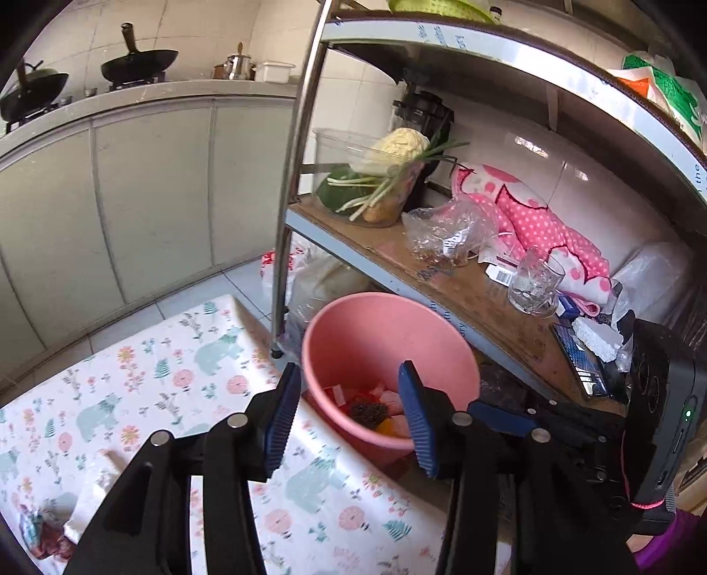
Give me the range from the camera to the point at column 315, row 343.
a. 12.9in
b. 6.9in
a
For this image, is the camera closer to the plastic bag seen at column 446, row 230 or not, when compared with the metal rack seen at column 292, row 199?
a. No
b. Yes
b
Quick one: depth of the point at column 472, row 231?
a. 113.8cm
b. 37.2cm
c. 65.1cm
b
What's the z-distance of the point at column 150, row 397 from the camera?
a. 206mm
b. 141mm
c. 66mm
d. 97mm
a
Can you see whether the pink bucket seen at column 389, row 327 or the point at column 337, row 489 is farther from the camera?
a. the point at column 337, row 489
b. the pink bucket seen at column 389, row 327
b
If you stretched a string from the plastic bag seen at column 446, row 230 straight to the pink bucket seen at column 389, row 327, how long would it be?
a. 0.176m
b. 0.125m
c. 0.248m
a
